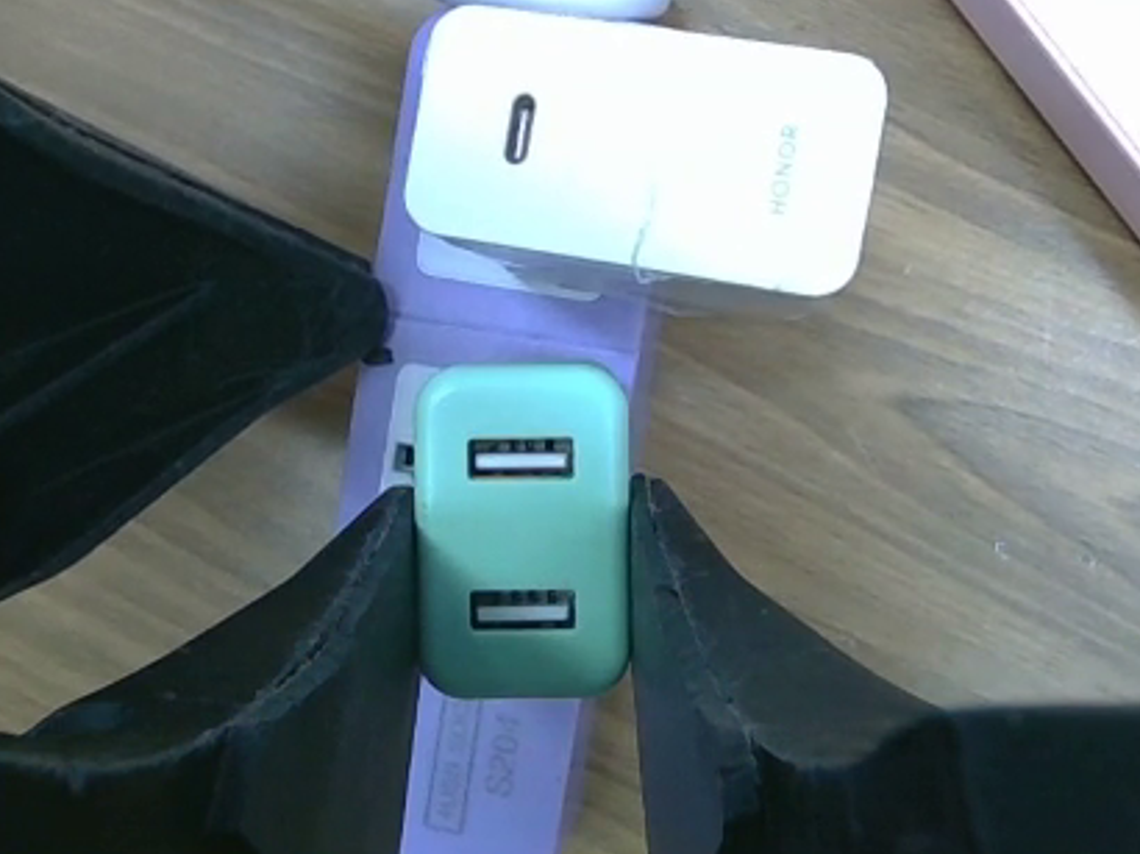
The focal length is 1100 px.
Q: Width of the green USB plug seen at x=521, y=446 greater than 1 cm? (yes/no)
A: yes
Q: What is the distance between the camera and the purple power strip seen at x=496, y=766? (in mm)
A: 188 mm from the camera.
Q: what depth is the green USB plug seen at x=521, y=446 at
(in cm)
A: Depth: 13.2 cm.
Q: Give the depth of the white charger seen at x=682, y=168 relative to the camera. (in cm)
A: Estimated at 13.0 cm.
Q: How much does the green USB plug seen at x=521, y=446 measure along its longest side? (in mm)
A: close to 40 mm
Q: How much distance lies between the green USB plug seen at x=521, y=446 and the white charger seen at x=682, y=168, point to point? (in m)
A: Looks like 0.038 m.
